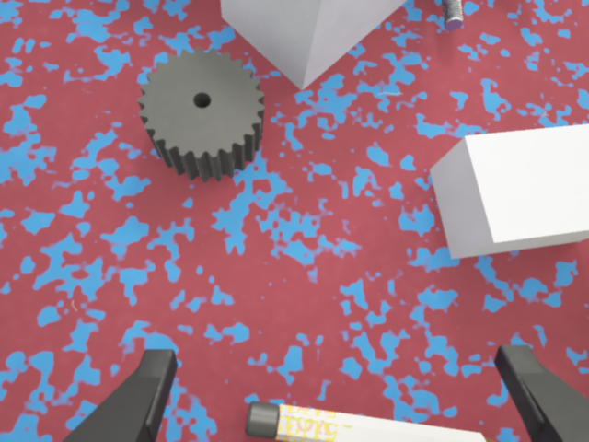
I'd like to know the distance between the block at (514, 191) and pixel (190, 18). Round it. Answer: Roughly 0.15 m.
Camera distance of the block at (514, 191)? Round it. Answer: Roughly 0.14 m from the viewpoint.
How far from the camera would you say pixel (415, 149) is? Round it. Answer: It's roughly 0.18 m from the lens.
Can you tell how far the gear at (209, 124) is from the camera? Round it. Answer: It's roughly 0.14 m from the lens.
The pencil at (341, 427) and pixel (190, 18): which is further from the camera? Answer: Pixel (190, 18) lies farther out.
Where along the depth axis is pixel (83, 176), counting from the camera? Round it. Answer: Approximately 0.16 m.
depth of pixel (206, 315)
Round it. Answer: Approximately 0.15 m.
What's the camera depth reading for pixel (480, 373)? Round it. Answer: Maybe 0.16 m.
